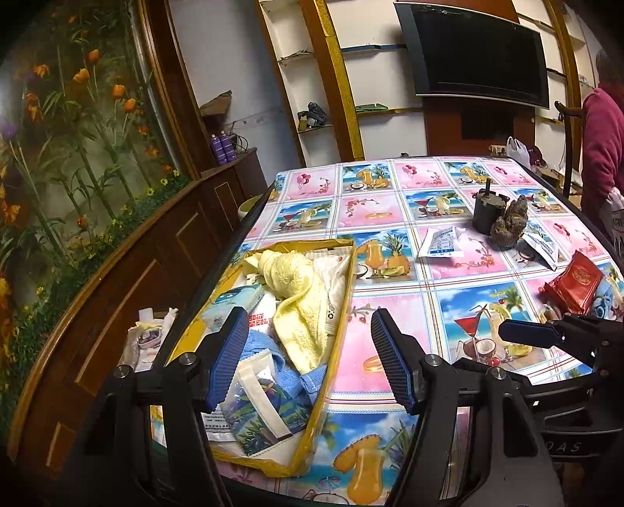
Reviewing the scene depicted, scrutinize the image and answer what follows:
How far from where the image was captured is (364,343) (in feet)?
0.81

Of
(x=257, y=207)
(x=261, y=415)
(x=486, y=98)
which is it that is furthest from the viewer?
(x=486, y=98)

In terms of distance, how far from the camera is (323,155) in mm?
1596

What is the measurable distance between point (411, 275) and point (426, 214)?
16.9 cm

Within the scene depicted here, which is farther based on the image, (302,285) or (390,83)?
(390,83)

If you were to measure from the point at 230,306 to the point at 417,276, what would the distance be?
0.787 ft

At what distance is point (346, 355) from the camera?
240 millimetres

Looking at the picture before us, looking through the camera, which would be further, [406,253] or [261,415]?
[406,253]

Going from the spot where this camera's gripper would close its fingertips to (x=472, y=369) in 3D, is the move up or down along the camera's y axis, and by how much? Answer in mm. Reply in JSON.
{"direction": "down", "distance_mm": 29}

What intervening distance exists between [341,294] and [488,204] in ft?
0.90

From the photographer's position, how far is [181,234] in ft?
3.72

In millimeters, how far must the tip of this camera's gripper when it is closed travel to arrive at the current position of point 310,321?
105

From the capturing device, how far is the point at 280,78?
46.31 inches

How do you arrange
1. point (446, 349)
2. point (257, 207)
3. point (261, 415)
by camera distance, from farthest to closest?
point (257, 207) > point (446, 349) > point (261, 415)

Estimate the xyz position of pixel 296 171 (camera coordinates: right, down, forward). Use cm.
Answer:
(-3.7, -24.2, 67.0)

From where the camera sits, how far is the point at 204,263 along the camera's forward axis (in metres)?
1.31

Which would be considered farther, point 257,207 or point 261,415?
point 257,207

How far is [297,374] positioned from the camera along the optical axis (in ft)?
0.72

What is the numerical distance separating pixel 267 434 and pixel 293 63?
5.782 feet

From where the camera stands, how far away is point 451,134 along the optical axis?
1.35 meters

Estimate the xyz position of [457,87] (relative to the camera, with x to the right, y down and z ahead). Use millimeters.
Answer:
(958, -1082, 1048)

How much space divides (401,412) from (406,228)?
302 millimetres

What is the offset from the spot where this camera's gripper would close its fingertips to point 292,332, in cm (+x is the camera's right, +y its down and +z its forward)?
(-1.6, 4.1, 9.8)

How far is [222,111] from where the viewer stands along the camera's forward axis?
4.347ft

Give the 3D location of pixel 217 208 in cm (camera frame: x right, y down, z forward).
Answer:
(-57.7, -29.0, 141.2)

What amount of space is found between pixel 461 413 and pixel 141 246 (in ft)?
3.75

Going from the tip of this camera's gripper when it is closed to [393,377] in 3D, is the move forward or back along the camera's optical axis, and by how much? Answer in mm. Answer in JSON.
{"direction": "back", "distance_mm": 50}
